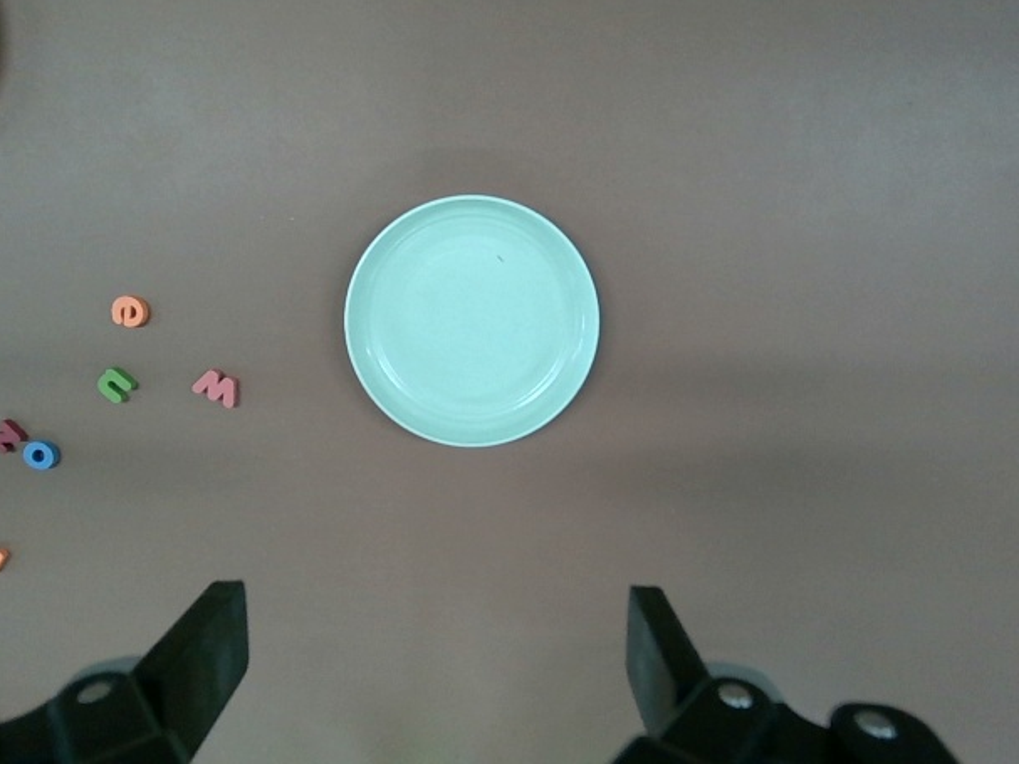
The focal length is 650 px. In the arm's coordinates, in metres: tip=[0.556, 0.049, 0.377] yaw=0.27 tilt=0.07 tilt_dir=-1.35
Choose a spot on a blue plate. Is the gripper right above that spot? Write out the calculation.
Blue plate: pixel (472, 319)
Where the gripper would land: (469, 352)
Offset right in the picture ≈ 0.002 m
Offset up in the picture ≈ 0.026 m
Picture right, in the arm's axes = (cos(yaw), sin(yaw)) = (cos(0.27), sin(0.27)) = (0.964, 0.267)
Picture up, in the arm's axes = (-sin(yaw), cos(yaw)) = (-0.267, 0.964)
Move = offset right × picture right + offset up × picture up = 0.002 × (0.964, 0.267) + 0.026 × (-0.267, 0.964) = (-0.005, 0.026) m
Goal = tip + move = (0.556, 0.049) + (-0.005, 0.026) = (0.551, 0.075) m
Length of the move = √((-0.005)² + 0.026²) = 0.026 m
Lined up (within 0.02 m)? 0.026 ≥ 0.02, so no
